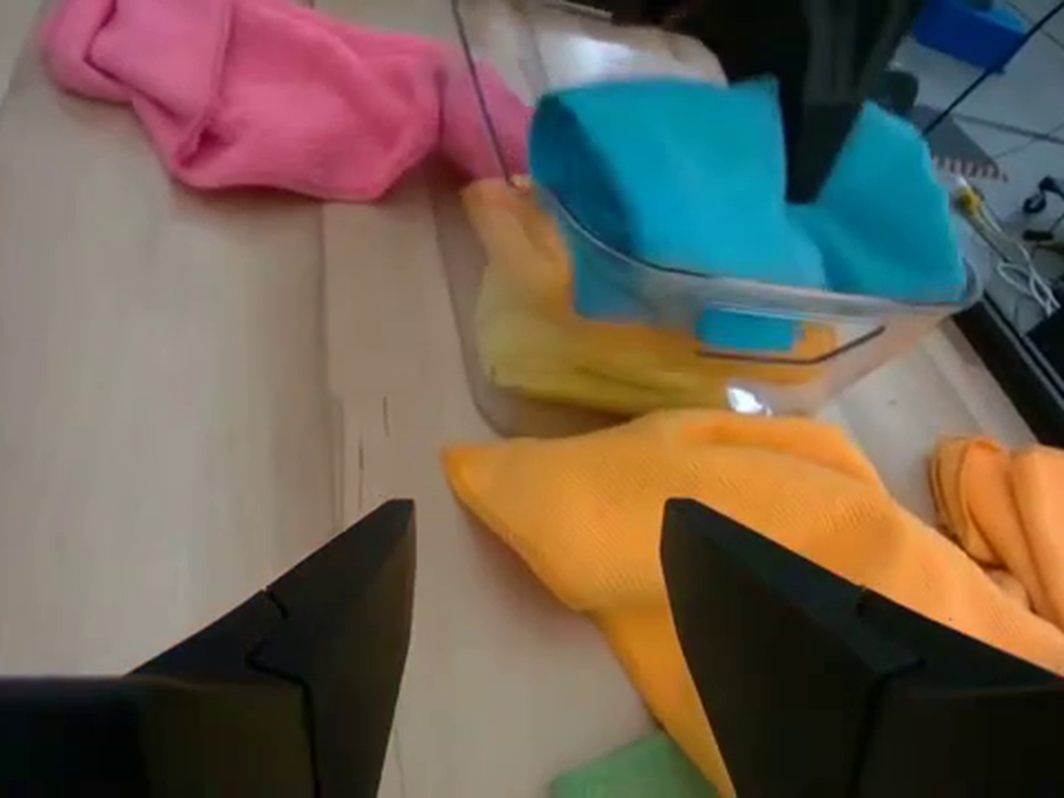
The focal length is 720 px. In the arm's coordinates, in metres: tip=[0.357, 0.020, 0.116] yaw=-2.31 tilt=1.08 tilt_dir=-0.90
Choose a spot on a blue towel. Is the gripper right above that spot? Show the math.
Blue towel: at (710, 189)
Going straight down, the gripper lands at: (391, 751)
Error right in the picture ≈ 0.075 m
Error up in the picture ≈ 0.152 m
Picture right, in the arm's axes = (cos(yaw), sin(yaw)) = (cos(-2.31), sin(-2.31)) = (-0.674, -0.739)
Picture up, in the arm's axes = (-sin(yaw), cos(yaw)) = (0.739, -0.674)
Move = error right · picture right + error up · picture up = 0.075 · (-0.674, -0.739) + 0.152 · (0.739, -0.674) = (0.062, -0.158) m
Goal = tip + move = (0.357, 0.020) + (0.062, -0.158) = (0.419, -0.138) m
Length of the move = √(0.062² + (-0.158)²) = 0.170 m
Lined up (within 0.02 m)? 0.170 ≥ 0.02, so no
